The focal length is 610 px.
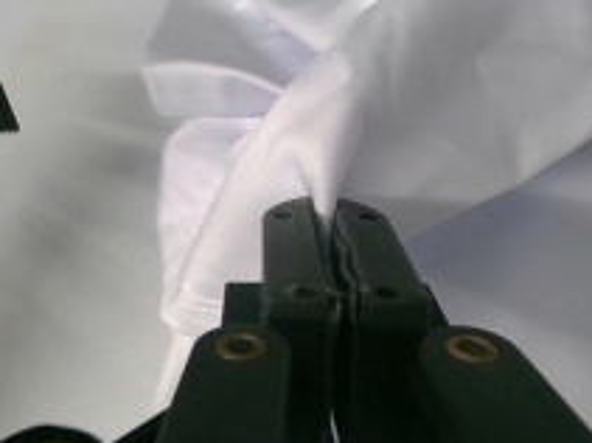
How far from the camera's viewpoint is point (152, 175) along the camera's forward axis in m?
0.25

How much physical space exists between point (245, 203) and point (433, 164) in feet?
0.14

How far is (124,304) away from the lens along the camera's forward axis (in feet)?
0.77

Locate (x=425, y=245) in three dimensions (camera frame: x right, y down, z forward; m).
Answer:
(0.033, 0.006, 0.161)

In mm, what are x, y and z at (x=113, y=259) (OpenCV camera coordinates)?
(-76, 16, 249)

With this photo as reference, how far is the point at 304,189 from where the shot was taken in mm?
121

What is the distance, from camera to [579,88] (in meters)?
0.12

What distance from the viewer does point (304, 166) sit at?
0.12m

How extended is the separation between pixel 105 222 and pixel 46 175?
0.07m

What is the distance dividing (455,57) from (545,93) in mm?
19

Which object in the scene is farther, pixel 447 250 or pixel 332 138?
pixel 447 250

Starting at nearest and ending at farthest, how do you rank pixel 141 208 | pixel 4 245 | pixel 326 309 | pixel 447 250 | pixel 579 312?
pixel 326 309 < pixel 579 312 < pixel 447 250 < pixel 141 208 < pixel 4 245

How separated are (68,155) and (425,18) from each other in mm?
231

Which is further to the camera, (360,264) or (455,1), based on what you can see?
(455,1)

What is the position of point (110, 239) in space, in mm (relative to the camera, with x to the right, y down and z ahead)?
(-79, 8, 255)

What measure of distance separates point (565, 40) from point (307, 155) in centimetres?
5.8

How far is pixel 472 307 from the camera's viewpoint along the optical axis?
148 mm

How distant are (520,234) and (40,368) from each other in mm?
206

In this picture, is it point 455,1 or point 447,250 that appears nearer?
point 455,1

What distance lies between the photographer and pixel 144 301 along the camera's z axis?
8.98 inches

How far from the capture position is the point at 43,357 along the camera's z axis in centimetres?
25.9

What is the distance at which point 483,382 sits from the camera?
0.212 feet

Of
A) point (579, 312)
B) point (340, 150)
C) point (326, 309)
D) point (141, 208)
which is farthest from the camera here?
point (141, 208)
